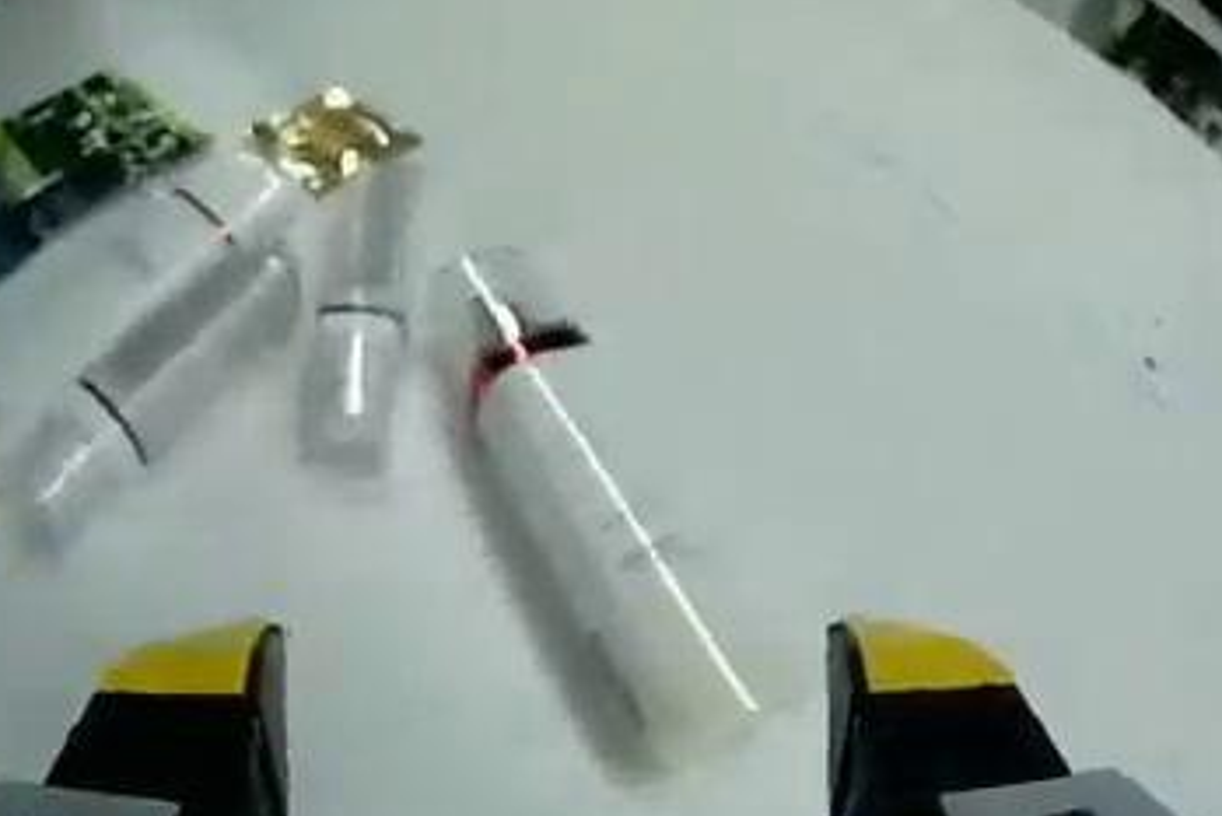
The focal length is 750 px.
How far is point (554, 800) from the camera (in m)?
0.167
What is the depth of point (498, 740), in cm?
17.7
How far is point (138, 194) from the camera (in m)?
0.295
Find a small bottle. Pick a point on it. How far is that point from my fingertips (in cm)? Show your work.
Where the fingertips would meet: pixel (616, 607), depth ≈ 12.8 cm
Small bottle: pixel (351, 369), depth ≈ 22.3 cm
Ahead = object depth - fingertip depth = 22.3 - 12.8 = 9.5 cm
Right of the fingertips ≈ -7.4 cm
Down from the fingertips ≈ -3.5 cm
Straight-line distance = √(ahead² + right² + down²) = √(9.5² + (-7.4)² + (-3.5)²) = 12.5 cm
